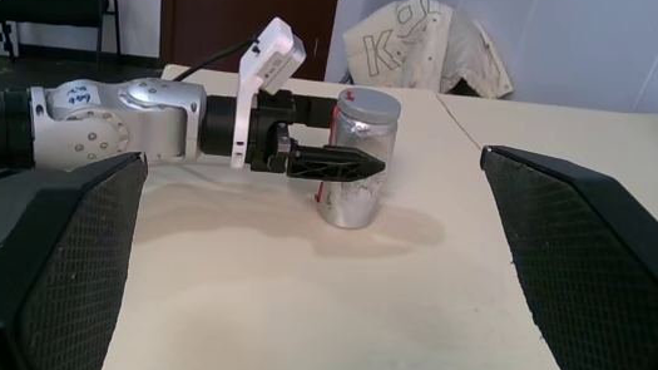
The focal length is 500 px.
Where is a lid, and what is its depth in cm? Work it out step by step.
Position in the image: (369, 105)
Endpoints: (339, 100), (400, 112)
Size in the image = sqrt((400 - 339)**2 + (112 - 100)**2) = 62 px
True size ~ 4.8 cm
Distance from the camera = focal length * true size / size in the image = 500 * 4.8 / 62 = 38.7 cm
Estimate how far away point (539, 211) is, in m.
0.082
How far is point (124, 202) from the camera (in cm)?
9.0
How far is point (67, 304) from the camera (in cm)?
6.6
